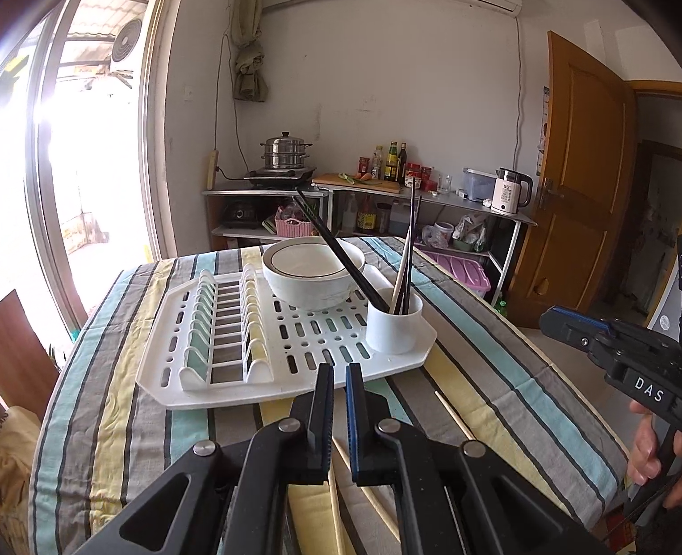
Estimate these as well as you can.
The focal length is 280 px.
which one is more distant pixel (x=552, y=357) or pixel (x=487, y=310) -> pixel (x=552, y=357)
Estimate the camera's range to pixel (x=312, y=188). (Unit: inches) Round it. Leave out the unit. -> 54
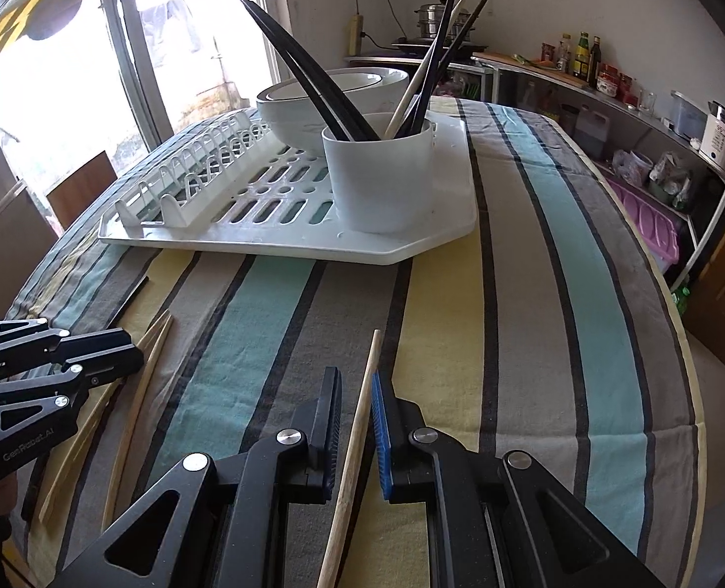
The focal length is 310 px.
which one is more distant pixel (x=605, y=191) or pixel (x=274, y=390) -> pixel (x=605, y=191)
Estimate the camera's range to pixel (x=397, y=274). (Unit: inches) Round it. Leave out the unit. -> 7
